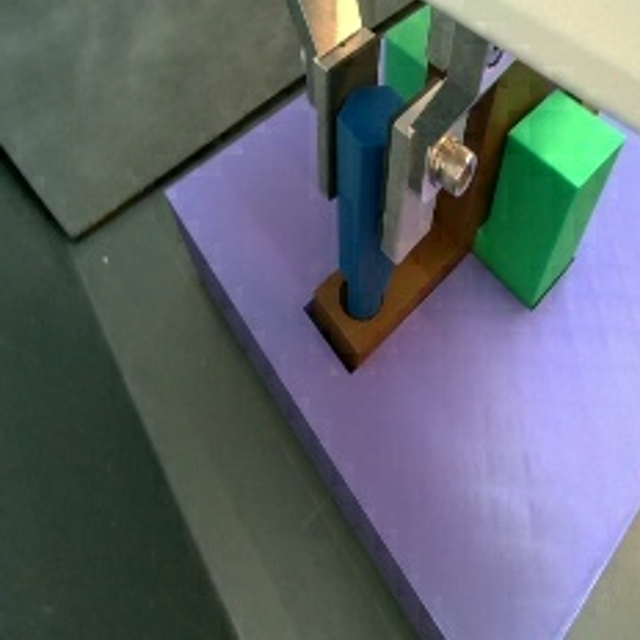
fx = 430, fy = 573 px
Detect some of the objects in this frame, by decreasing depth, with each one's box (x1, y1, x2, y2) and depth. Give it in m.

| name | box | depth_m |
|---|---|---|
| dark gray panel | [74, 193, 414, 640] | 0.199 |
| green block | [386, 6, 430, 102] | 0.190 |
| brown slotted block | [306, 63, 554, 372] | 0.152 |
| green block | [474, 91, 623, 309] | 0.152 |
| dark gray panel | [0, 163, 234, 640] | 0.151 |

